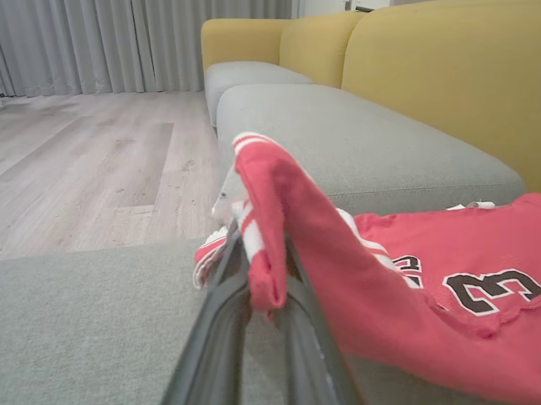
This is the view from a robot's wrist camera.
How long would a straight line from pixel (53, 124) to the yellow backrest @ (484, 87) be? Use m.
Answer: 2.381
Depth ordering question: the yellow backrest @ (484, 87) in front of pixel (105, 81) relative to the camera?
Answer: Yes
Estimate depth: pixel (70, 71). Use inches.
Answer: 116.4
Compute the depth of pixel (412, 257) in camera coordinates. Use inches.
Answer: 10.8
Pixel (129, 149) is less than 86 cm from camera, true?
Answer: No
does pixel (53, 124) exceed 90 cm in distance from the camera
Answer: Yes
